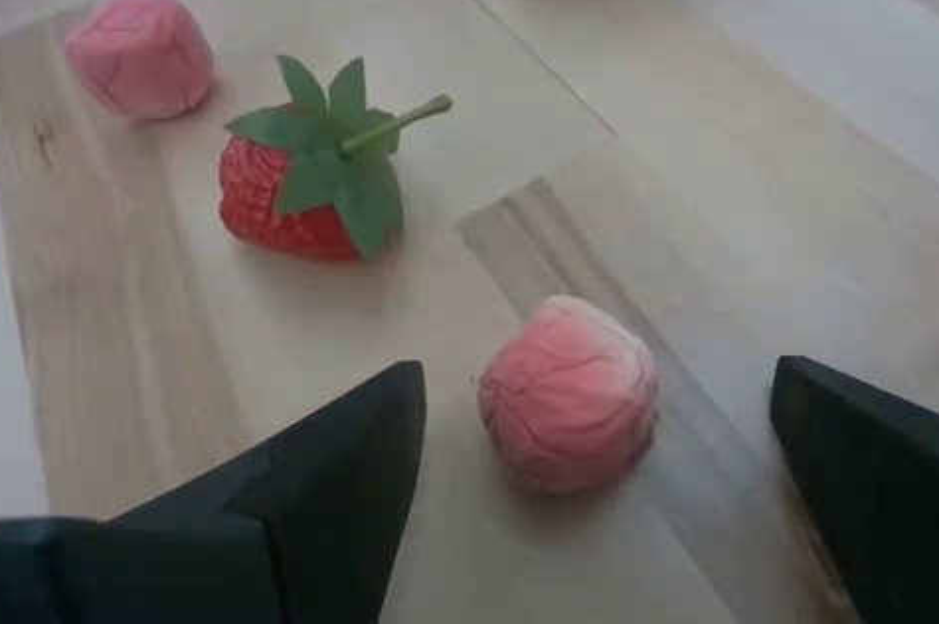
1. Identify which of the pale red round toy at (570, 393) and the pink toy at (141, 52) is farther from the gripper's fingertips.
The pink toy.
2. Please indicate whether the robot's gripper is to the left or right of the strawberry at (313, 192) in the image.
Right.
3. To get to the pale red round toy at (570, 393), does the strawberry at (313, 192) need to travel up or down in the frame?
Down.
